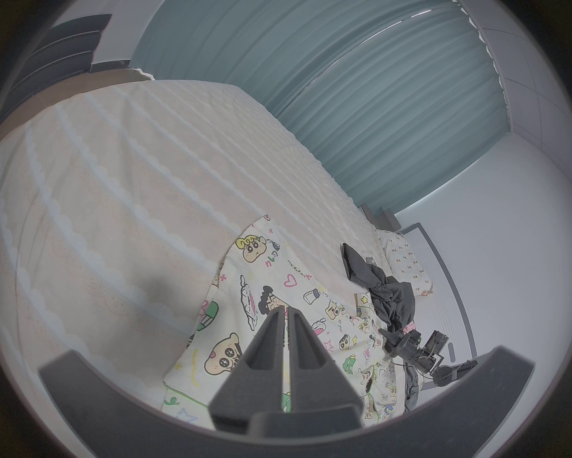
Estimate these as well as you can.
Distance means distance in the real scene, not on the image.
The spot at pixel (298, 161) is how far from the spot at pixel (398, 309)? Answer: 743 mm
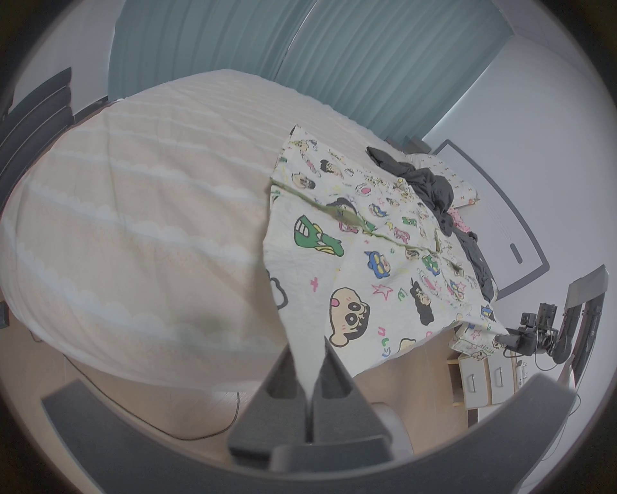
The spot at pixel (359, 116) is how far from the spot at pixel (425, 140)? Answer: 863 mm
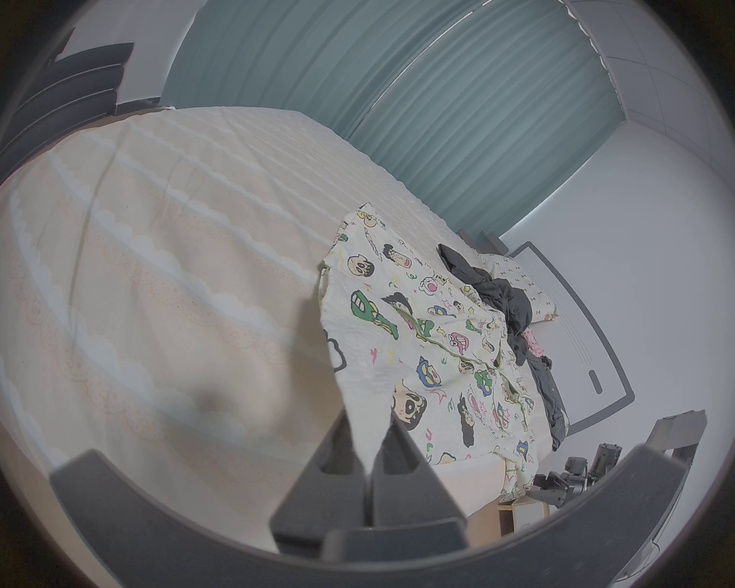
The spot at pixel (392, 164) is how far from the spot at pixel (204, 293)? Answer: 1581 mm
